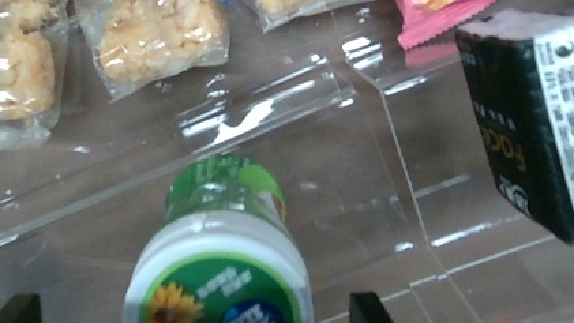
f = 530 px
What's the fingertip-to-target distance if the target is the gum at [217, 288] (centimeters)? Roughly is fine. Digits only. 1
